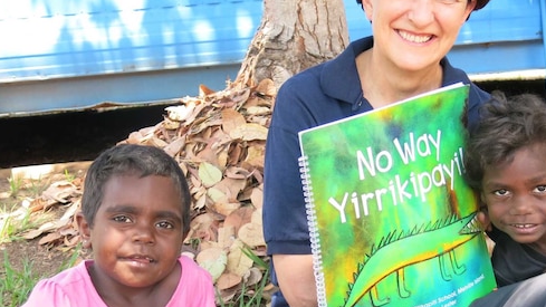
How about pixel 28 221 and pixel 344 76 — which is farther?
pixel 28 221

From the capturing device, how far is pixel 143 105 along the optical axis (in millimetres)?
7613

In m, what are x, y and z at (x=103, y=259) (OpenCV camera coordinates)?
(-0.42, 0.26, 1.70)

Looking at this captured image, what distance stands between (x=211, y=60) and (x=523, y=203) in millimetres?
3438

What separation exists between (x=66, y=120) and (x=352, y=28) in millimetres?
3745

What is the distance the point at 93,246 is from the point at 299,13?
1.83 m

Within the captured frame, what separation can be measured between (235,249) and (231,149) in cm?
63

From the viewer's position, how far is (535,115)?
176 cm

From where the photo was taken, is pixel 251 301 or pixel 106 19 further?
pixel 106 19

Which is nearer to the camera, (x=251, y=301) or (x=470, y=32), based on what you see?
(x=251, y=301)

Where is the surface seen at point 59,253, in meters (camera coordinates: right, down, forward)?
(-0.96, 0.45, 3.14)

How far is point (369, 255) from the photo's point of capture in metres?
1.58

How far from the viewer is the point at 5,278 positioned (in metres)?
2.91

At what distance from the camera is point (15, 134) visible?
22.4ft

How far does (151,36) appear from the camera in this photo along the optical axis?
484cm

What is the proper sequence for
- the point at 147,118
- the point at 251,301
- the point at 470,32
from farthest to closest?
1. the point at 147,118
2. the point at 470,32
3. the point at 251,301

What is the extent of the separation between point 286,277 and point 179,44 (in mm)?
3480

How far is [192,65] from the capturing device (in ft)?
16.0

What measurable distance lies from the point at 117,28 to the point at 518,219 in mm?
3754

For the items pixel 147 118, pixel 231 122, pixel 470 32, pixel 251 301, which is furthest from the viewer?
pixel 147 118

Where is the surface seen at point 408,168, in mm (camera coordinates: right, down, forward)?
(338, 37, 1621)

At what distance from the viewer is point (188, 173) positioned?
3217mm

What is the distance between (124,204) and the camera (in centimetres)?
168
